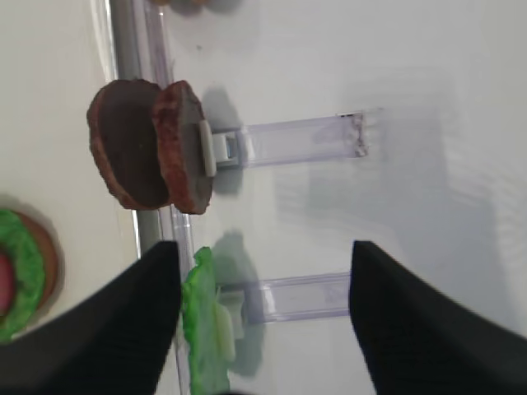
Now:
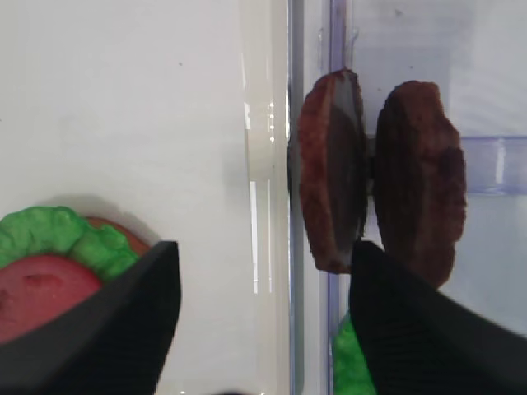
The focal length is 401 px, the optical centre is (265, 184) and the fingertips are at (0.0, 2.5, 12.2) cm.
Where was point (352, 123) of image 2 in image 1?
[145, 109]
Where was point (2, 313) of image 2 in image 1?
out of view
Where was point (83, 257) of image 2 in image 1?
out of view
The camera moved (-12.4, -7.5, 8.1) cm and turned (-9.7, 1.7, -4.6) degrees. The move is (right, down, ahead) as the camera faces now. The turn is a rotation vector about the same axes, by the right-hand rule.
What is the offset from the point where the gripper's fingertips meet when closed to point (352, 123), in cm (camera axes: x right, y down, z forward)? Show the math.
Match in image 1: (145, 109)
Lens distortion: small
With the camera's turn undone = (145, 109) rotated by (9.7, -1.7, 4.6) degrees = (135, 24)
Disparity in x = 135 - 352 = -217 px
Pixels from centre = 135 - 265 = -130 px
Depth = (focal length * move right - pixels from centre * move ahead) / disparity = (401 * (-12.4) - (-130) * 8.1) / (-217) = (-4972.4 - (-1053)) / (-217) = -3919.4 / (-217) = 18.1 cm
Right of the camera = (x - centre x) * depth / focal length = (352 - 265) * 18.1 / 401 = 3.9 cm
Down from the camera = (y - centre y) * depth / focal length = (123 - 184) * 18.1 / 401 = -2.8 cm
From the fingertips = (right, down, depth) - fingertips = (3.9, -2.8, 18.1) - (0.0, 2.5, 12.2) = (3.9, -5.3, 5.9) cm
Between the fingers? no
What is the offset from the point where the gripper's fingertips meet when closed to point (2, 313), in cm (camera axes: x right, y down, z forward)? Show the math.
Match in image 1: out of view, so can't triangulate
Depth: about 23.2 cm
Right of the camera = (x - centre x) * depth / focal length = (2 - 265) * 23.2 / 401 = -15.2 cm
Down from the camera = (y - centre y) * depth / focal length = (313 - 184) * 23.2 / 401 = 7.5 cm
From the fingertips = (right, down, depth) - fingertips = (-15.2, 7.5, 23.2) - (0.0, 2.5, 12.2) = (-15.2, 5.0, 11.0) cm
Between the fingers? no
